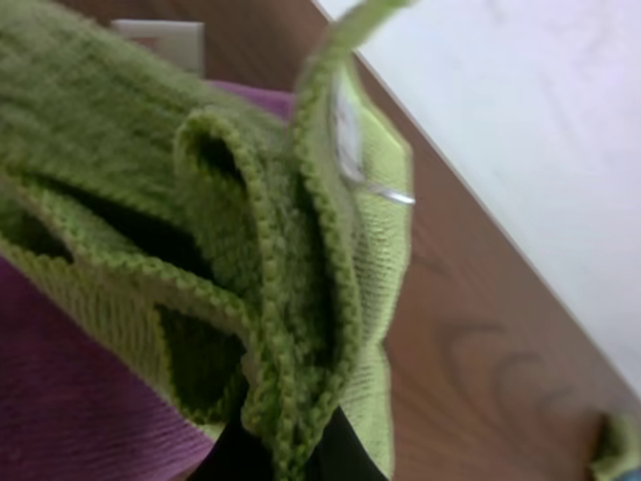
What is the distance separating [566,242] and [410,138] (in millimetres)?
227

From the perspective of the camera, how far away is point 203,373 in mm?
88

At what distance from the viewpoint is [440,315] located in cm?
29.1

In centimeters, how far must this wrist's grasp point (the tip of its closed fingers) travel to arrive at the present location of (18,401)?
7.6

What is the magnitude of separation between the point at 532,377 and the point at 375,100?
1.018 feet

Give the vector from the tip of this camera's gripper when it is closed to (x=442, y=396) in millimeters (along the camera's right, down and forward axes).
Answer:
(90, 70, 201)

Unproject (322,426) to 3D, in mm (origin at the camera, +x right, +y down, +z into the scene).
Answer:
(0, 29, 68)

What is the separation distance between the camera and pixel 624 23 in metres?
0.217

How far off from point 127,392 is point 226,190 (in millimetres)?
86

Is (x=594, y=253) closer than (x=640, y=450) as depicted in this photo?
Yes

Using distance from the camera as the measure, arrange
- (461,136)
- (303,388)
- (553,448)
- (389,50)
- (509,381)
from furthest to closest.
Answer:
(553,448) > (509,381) > (461,136) > (389,50) > (303,388)

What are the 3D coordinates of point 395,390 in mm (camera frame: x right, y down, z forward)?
(43, 88, 257)

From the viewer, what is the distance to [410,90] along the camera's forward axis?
0.855 ft

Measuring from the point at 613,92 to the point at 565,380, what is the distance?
1.095 feet

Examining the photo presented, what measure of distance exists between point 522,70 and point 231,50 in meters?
0.172

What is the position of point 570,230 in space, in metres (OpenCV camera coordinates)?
(0.211, -0.009, 0.384)

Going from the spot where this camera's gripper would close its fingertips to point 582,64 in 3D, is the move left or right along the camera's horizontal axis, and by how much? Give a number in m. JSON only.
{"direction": "right", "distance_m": 0.148}

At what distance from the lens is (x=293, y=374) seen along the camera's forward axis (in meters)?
0.066

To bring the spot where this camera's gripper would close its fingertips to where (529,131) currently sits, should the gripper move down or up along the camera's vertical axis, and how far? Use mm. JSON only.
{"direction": "up", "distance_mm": 105}

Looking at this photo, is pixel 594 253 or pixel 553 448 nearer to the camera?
pixel 594 253

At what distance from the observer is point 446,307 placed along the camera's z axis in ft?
0.971

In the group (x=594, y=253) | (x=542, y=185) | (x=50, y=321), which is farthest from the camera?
(x=594, y=253)

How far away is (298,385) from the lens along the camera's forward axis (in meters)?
0.066

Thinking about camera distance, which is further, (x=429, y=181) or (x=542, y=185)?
(x=542, y=185)

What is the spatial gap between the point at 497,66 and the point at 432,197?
8.2 cm

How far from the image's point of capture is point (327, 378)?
0.070 metres

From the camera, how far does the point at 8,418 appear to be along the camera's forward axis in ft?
0.360
